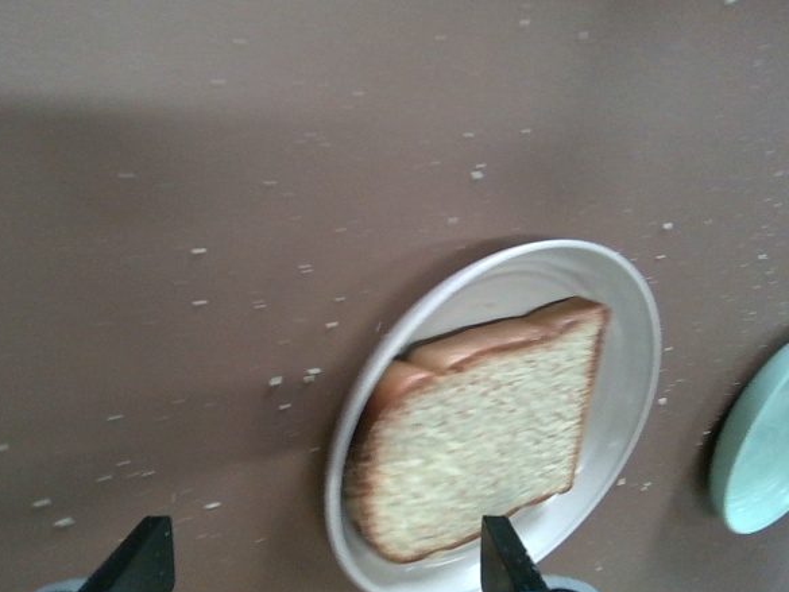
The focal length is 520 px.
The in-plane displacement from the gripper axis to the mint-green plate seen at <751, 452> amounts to 0.35 m right and 0.07 m down.
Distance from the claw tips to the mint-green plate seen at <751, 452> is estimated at 0.45 m.
